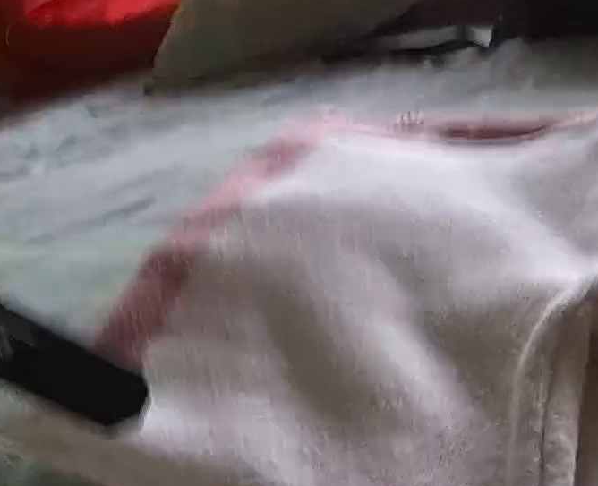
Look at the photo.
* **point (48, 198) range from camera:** 57 centimeters
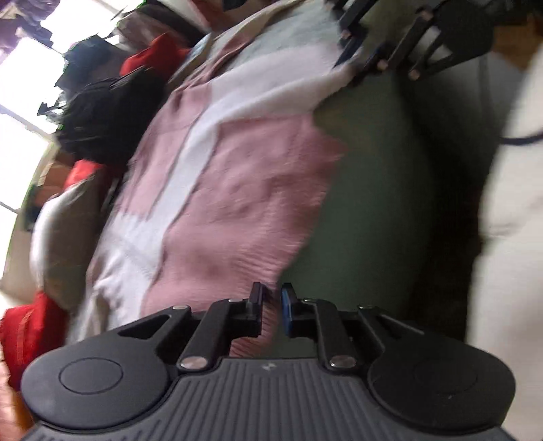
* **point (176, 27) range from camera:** 146 centimeters
